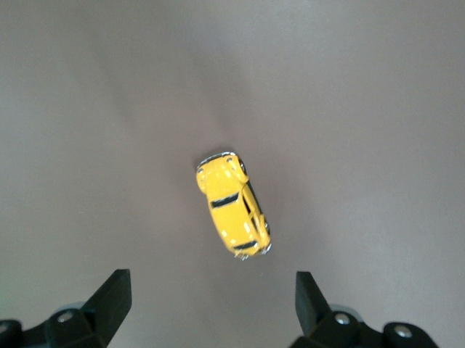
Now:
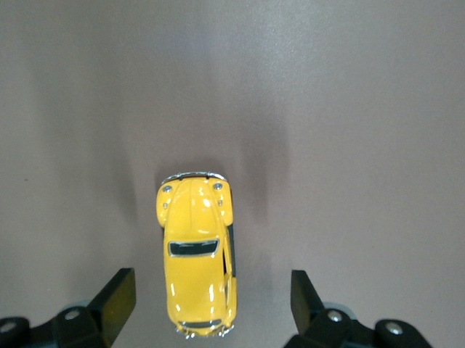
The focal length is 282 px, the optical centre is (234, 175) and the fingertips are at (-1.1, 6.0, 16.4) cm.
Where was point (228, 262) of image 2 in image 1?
[250, 204]
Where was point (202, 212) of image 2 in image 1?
[224, 178]
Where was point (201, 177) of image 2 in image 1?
[219, 157]
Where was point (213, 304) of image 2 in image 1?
[250, 233]
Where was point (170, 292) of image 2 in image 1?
[222, 232]
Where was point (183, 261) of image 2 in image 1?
[221, 210]
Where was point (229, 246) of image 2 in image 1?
[249, 195]
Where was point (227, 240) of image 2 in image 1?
[247, 191]
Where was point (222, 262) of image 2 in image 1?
[245, 205]
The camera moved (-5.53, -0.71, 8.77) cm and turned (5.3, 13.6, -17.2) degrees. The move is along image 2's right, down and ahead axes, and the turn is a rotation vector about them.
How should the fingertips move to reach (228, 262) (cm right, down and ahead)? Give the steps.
Same point in image 1: (250, 204)
Lens distortion: small
Corrected for the turn = (250, 204) rotated by (-5.3, -13.6, 17.2) degrees = (169, 225)
Shift in x = 169 - 228 = -59 px
Pixels from centre = 169 - 234 = -65 px
Depth = (focal length × move right - pixels from centre × move ahead) / shift = (282 × (-5.53) - (-65) × 8.77) / (-59) = (-1559.46 - (-570.05)) / (-59) = -989.41 / (-59) = 16.8 cm
Right of the camera = (x - centre x) × depth / focal length = (228 - 234) × 16.8 / 282 = -0.4 cm
Down from the camera = (y - centre y) × depth / focal length = (262 - 175) × 16.8 / 282 = 5.2 cm
Offset = (right, down, depth) - fingertips = (-0.4, 5.2, 16.8) - (-1.1, 6.0, 16.4) = (0.7, -0.8, 0.4) cm
Between the fingers? yes
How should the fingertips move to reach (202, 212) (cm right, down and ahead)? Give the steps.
Same point in image 1: (224, 178)
Lens distortion: small
Corrected for the turn = (224, 178) rotated by (-5.3, -13.6, 17.2) degrees = (151, 191)
Shift in x = 151 - 202 = -51 px
Pixels from centre = 151 - 234 = -83 px
Depth = (focal length × move right - pixels from centre × move ahead) / shift = (282 × (-5.53) - (-83) × 8.77) / (-51) = (-1559.46 - (-727.91)) / (-51) = -831.55 / (-51) = 16.3 cm
Right of the camera = (x - centre x) × depth / focal length = (202 - 234) × 16.3 / 282 = -1.8 cm
Down from the camera = (y - centre y) × depth / focal length = (212 - 175) × 16.3 / 282 = 2.1 cm
Offset = (right, down, depth) - fingertips = (-1.8, 2.1, 16.3) - (-1.1, 6.0, 16.4) = (-0.7, -3.9, -0.1) cm
Between the fingers? no
